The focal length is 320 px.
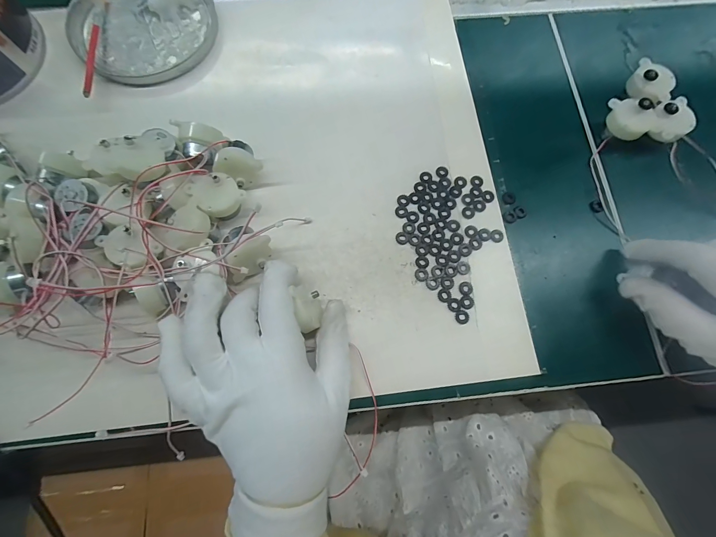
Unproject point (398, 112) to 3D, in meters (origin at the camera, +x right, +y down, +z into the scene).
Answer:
(0.037, -0.141, 0.293)

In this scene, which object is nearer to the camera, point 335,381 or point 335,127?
point 335,381

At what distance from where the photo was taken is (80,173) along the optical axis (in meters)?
0.25

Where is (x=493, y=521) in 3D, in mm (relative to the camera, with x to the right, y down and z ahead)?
(97, 180, 231)

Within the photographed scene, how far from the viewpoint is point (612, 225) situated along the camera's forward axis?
0.27 metres

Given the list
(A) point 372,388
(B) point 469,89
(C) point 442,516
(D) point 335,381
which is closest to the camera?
(D) point 335,381

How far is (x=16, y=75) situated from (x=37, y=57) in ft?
0.09

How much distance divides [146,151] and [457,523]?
14.24 inches

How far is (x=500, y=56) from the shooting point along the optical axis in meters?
0.31

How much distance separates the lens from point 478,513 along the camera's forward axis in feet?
0.80

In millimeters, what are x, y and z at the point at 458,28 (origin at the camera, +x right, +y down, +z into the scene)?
(99, -236, 320)

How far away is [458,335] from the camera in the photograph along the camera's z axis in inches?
9.63

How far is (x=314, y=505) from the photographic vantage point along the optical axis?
199 millimetres

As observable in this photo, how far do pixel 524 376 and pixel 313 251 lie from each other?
0.18 m

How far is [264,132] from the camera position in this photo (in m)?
0.28

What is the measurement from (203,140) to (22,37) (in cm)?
19.9

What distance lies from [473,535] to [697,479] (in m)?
0.68

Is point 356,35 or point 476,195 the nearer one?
point 476,195

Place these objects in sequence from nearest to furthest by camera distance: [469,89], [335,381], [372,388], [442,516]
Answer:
[335,381], [372,388], [442,516], [469,89]

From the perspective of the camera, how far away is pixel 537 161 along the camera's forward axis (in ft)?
0.94

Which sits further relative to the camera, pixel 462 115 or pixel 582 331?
pixel 462 115

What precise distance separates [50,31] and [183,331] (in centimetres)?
34.2

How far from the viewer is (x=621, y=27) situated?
12.73 inches
